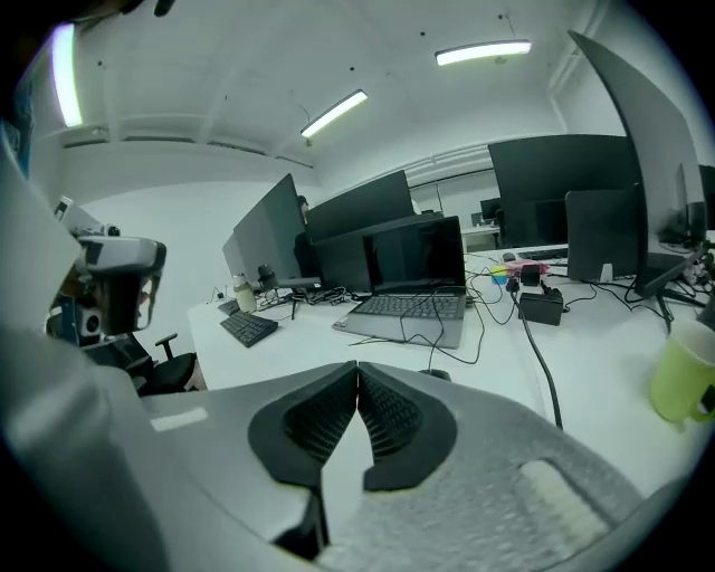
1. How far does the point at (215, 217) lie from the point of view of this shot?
Around 200.6cm.
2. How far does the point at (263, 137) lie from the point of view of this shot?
Around 240.1cm.
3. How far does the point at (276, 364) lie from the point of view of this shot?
Around 33.4cm.
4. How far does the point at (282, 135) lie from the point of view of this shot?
Around 249.7cm.
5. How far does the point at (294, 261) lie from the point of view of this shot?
Around 54.8cm.
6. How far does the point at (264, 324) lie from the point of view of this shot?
Around 51.9cm.
